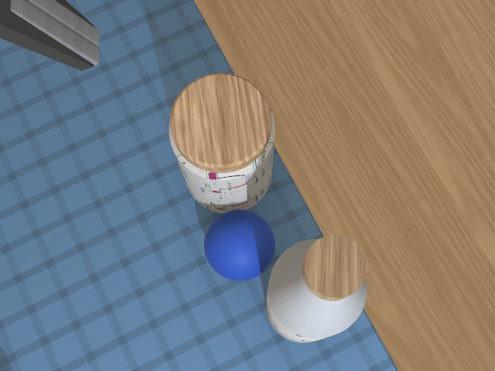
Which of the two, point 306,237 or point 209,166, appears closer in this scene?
point 209,166

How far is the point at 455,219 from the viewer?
1440mm

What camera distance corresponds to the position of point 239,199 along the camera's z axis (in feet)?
1.648

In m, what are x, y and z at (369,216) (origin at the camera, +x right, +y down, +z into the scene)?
(0.272, 0.068, 1.445)

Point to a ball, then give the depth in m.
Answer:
(240,245), 0.486 m

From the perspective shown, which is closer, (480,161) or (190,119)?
(190,119)

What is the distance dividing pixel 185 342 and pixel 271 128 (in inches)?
7.64

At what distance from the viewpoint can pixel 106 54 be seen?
1.937 ft

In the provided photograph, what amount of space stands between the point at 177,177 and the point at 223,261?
4.06 inches

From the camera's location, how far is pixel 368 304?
1394 mm

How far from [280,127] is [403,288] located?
1.489ft

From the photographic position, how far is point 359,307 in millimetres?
383

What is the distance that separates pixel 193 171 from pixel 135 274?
13.8 cm

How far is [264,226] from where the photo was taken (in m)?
0.501

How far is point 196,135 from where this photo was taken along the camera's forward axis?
42.9 cm

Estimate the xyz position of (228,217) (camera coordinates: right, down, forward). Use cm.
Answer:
(-1.5, 2.5, 49.9)

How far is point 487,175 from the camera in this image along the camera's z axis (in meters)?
1.465
